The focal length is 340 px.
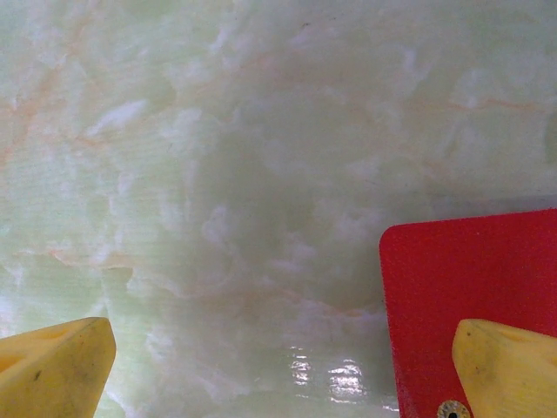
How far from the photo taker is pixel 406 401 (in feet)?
0.321

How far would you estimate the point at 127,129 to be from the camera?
13.6cm

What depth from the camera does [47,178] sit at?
0.486 ft

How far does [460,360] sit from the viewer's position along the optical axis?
0.297 feet

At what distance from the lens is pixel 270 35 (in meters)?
0.119

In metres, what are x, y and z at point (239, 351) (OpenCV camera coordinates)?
(-0.014, 0.051, 0.123)

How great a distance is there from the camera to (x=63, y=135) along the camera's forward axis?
0.146 meters

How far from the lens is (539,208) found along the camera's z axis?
0.317ft

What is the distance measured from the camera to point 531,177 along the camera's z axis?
9.7 centimetres

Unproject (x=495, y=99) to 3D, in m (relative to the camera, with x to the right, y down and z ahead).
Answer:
(0.064, -0.032, 0.100)

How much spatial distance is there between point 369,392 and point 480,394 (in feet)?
0.121

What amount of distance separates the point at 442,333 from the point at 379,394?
1.22 inches

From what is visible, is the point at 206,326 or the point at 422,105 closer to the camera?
the point at 422,105

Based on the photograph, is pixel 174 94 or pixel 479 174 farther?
pixel 174 94

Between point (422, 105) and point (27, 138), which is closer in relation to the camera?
point (422, 105)

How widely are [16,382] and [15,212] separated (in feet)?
0.401

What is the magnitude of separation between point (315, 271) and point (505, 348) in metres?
0.056
